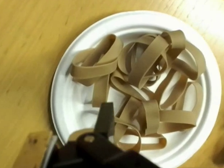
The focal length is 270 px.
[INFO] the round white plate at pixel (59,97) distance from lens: 0.263m
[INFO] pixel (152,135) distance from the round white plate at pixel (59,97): 0.102m
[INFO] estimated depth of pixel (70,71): 0.260m
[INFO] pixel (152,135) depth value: 0.278m
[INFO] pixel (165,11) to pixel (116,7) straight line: 0.049m
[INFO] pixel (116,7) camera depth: 0.258m
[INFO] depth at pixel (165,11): 0.263m
